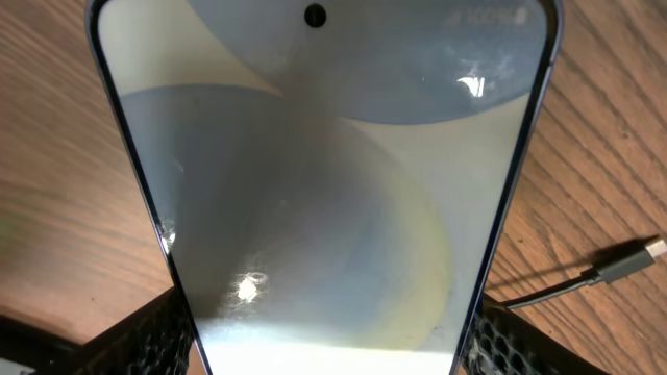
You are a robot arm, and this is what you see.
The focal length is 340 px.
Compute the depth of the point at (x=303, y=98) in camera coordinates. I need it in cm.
Approximately 5.8 centimeters
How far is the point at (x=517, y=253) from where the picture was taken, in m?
Approximately 0.157 meters
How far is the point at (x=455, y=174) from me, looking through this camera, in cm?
Approximately 6.4 centimeters
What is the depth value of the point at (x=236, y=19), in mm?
Approximately 53 millimeters
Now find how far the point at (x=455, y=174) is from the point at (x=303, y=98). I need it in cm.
Approximately 3.2 centimeters
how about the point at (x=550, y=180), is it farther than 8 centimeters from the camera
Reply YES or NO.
YES
